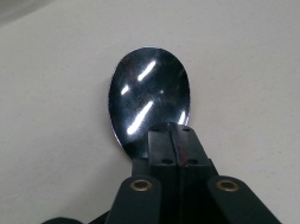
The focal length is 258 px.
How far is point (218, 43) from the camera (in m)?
0.14
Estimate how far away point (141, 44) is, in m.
0.14
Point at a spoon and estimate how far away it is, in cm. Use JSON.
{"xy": [150, 97], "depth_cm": 10.0}
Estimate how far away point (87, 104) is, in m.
0.12
